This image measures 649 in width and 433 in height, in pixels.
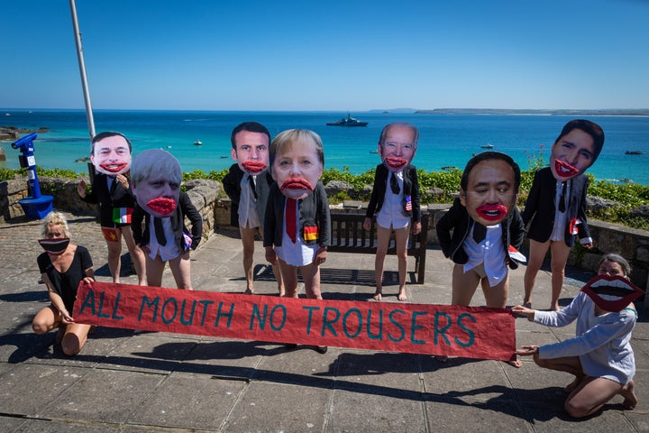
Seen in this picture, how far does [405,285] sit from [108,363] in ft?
11.9

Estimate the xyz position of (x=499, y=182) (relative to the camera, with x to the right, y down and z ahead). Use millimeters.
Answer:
(1463, -282, 3410)

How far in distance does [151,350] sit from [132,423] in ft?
3.67

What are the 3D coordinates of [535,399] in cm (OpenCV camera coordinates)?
(174, 151, 337)

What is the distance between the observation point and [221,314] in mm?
3846

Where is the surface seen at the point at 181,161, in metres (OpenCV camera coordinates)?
(-15.98, -6.20, 45.72)

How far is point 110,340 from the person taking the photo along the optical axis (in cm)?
428

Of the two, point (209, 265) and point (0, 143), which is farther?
point (0, 143)

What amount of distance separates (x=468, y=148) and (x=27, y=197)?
69.5 meters

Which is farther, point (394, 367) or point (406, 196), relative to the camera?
point (406, 196)

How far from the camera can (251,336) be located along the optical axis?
3.76 m

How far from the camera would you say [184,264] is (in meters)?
4.37

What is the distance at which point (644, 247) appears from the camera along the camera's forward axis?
5508 millimetres

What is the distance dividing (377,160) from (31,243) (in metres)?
48.4

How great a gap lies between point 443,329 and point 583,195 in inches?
96.7

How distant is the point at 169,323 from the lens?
3.88 metres

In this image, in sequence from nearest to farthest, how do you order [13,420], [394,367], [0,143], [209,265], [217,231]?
[13,420] < [394,367] < [209,265] < [217,231] < [0,143]

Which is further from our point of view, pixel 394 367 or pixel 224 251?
pixel 224 251

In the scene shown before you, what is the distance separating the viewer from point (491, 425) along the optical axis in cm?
306

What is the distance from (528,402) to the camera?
3.33m

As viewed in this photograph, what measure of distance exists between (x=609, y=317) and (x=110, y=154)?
5.14 m

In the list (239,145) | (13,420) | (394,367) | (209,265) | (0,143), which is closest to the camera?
(13,420)

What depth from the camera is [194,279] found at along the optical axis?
600cm
